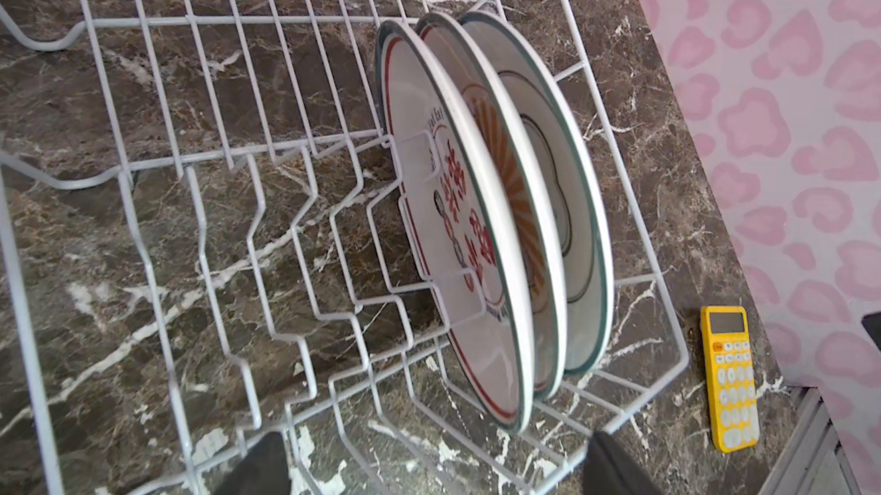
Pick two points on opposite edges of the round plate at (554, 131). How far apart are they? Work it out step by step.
Real span ≈ 14.2 cm
Edges: (505, 22), (603, 351)
Span in pixels = √((603 - 505)² + (351 - 22)²) = 343 px
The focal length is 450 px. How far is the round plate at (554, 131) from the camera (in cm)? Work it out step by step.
Depth = focal length × real span / span in pixels = 450 × 14.2 / 343 = 18.6 cm
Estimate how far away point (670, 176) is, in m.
0.545
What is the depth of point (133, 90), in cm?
26.4
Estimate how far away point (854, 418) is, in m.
0.599
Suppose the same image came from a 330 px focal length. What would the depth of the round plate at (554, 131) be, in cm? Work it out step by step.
Depth = focal length × real span / span in pixels = 330 × 14.2 / 343 = 13.7 cm
